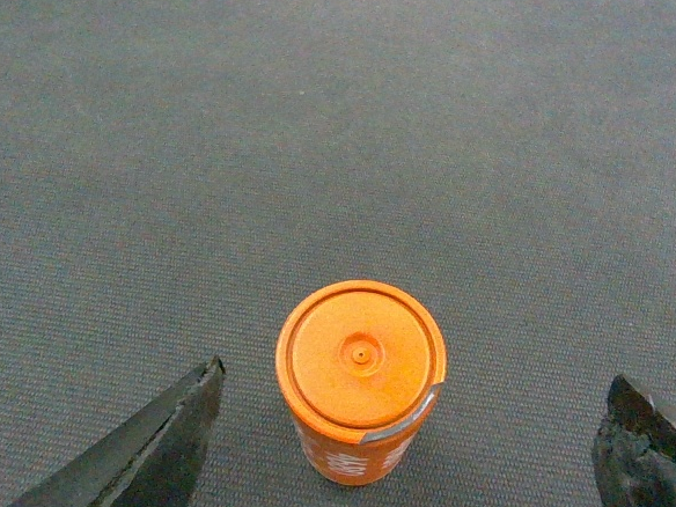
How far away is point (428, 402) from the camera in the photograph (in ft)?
0.381

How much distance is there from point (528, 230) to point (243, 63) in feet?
0.785

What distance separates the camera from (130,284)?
23.1cm

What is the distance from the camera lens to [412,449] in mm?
184

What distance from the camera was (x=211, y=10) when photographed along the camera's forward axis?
0.401 m

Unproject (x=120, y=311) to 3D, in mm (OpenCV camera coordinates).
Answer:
(-102, 28, 221)

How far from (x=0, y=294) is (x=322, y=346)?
0.617 feet

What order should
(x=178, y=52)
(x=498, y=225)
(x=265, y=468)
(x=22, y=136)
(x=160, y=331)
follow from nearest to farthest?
(x=265, y=468), (x=160, y=331), (x=498, y=225), (x=22, y=136), (x=178, y=52)

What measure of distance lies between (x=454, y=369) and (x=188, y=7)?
1.221 feet

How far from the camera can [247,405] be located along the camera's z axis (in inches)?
7.64

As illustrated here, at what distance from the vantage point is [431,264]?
238mm

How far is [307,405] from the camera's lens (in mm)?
116

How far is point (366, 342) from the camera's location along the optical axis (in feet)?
0.409

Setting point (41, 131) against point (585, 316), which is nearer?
point (585, 316)

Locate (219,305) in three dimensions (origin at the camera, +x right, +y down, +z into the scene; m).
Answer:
(-0.056, 0.025, 0.223)

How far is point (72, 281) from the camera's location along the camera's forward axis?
0.231m

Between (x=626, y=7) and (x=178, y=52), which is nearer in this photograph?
(x=178, y=52)

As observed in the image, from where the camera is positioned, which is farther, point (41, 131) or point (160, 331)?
point (41, 131)

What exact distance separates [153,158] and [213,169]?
0.039 meters

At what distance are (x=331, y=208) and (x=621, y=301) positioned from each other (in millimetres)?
158

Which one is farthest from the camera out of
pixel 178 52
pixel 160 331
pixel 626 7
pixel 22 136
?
pixel 626 7

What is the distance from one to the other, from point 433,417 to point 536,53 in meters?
0.316

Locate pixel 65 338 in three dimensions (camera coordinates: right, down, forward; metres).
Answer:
(-0.123, 0.039, 0.213)
